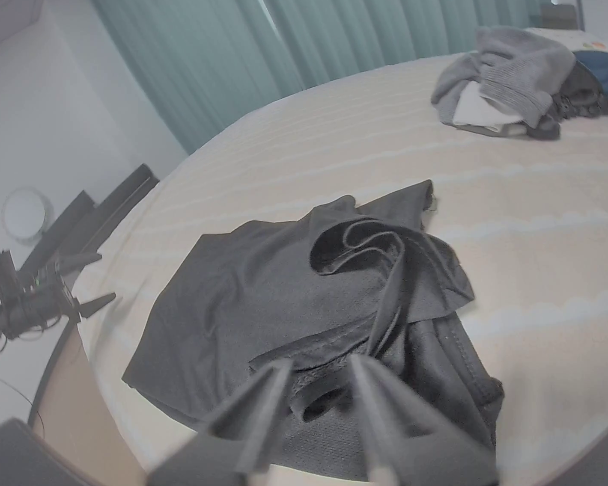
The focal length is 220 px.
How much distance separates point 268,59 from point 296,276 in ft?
5.807

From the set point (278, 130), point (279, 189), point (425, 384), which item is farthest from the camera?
point (278, 130)

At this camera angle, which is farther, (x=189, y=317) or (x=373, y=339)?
(x=189, y=317)

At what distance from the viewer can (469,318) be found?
4.43 inches

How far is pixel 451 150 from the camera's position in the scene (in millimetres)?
226

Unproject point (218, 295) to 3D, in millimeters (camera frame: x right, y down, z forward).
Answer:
(-72, 44, 179)

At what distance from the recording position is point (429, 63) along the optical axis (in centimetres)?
66.0

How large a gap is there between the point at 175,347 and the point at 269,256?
132mm

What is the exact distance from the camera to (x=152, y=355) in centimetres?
19.4

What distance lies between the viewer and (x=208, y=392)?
14.2 cm

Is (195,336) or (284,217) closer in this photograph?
(195,336)

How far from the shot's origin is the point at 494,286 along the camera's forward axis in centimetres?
11.5

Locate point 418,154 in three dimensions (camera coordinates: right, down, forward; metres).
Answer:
(0.142, -0.111, 0.247)

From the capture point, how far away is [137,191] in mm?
1925

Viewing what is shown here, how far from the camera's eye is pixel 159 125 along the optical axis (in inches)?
78.78

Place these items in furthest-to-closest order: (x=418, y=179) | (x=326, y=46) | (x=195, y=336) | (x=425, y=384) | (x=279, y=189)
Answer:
(x=326, y=46) > (x=279, y=189) > (x=418, y=179) > (x=195, y=336) > (x=425, y=384)

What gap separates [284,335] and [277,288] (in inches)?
1.29

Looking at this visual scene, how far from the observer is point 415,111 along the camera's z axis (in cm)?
34.2

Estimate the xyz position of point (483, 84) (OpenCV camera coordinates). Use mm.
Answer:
(218, -197, 186)

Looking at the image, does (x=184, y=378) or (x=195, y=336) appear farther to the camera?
(x=195, y=336)

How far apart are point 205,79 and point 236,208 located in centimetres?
194.0

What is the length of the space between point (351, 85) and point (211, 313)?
0.932 metres
